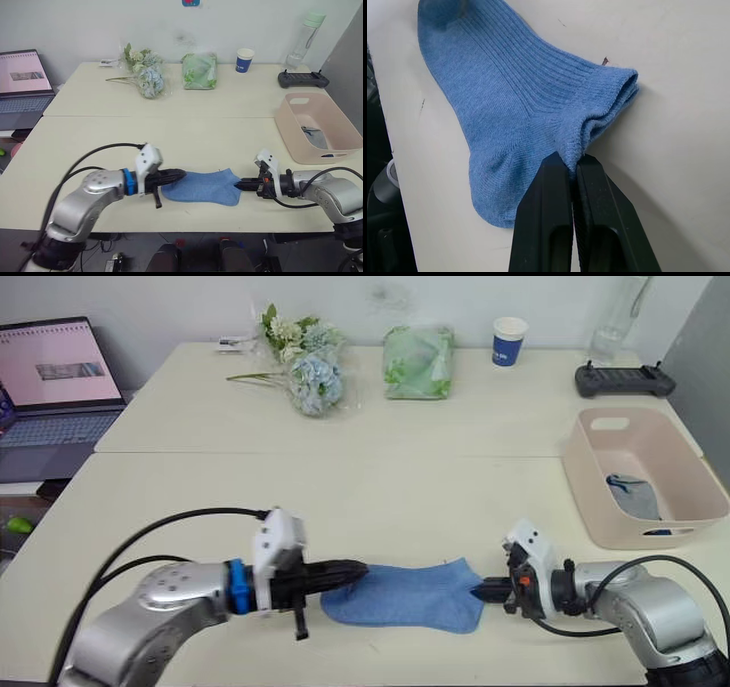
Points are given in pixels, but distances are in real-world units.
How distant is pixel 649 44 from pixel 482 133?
3.99 inches

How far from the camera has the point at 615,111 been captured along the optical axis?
8.8 cm

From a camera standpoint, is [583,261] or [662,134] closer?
[583,261]

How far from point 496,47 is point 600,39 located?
0.236 feet

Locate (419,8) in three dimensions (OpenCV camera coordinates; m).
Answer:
(-0.111, -0.111, 0.189)

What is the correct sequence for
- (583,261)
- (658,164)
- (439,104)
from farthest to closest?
(439,104) > (658,164) > (583,261)

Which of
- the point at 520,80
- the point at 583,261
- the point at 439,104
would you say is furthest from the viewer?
the point at 439,104

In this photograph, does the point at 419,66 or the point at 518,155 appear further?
the point at 419,66

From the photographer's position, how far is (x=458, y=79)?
6.46 inches

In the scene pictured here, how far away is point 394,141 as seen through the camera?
0.713ft

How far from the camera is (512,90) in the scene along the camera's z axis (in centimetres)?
13.6

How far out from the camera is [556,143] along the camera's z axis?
93mm

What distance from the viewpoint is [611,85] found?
89mm

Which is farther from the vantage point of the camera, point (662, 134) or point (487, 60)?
point (487, 60)

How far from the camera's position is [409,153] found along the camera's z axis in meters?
0.200

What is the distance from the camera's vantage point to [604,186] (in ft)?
0.223

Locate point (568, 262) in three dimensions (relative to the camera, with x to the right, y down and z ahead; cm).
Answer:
(0.6, 3.6, 6.2)

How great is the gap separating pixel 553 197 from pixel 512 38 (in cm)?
11.3

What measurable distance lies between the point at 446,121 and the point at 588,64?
0.131 m

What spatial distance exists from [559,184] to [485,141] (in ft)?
0.243

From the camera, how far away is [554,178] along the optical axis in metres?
0.070

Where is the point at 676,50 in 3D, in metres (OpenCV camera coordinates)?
(0.058, -0.038, 0.097)
